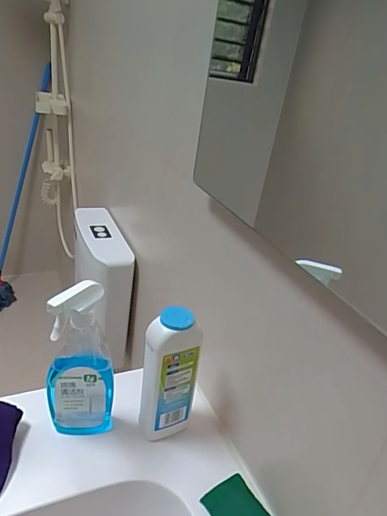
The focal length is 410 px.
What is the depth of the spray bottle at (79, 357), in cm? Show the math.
Edges: (82, 280), (81, 435)
True size ≈ 22.2 cm
Apparent size = √((82 - 81)² + (435 - 280)²) = 155 px
Distance = focal length × true size / apparent size = 410 × 22.2 / 155 = 58.7 cm
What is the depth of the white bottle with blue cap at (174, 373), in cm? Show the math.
Edges: (176, 305), (165, 437)
True size ≈ 20.0 cm
Apparent size = √((176 - 165)² + (437 - 305)²) = 132 px
Distance = focal length × true size / apparent size = 410 × 20.0 / 132 = 62.1 cm
